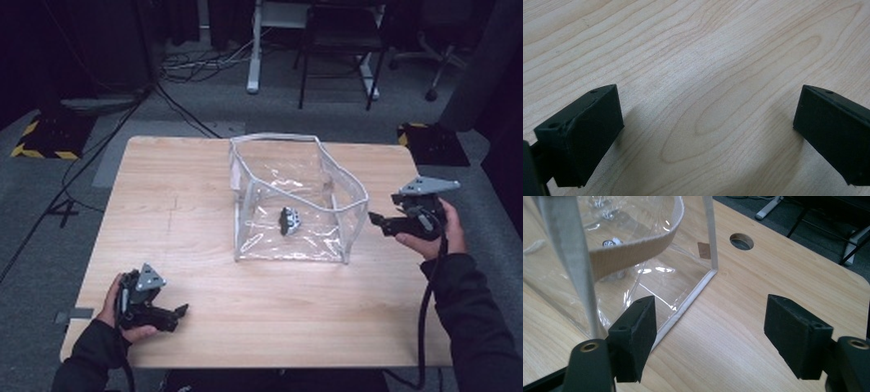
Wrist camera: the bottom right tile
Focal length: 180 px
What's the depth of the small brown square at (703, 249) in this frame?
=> Close to 26.5 centimeters.
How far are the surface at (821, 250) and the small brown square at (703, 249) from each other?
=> Approximately 158.5 centimeters.
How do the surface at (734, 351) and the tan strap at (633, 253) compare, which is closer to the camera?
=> Should be the tan strap at (633, 253).
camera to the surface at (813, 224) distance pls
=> That's 163.2 centimeters.
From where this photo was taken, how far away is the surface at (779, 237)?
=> That's 37.8 centimeters.
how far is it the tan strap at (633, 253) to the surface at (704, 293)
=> ~18.7 centimeters
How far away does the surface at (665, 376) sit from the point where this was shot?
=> It's 20.6 centimeters away.
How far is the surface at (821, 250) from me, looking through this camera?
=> 144.4 centimeters from the camera.
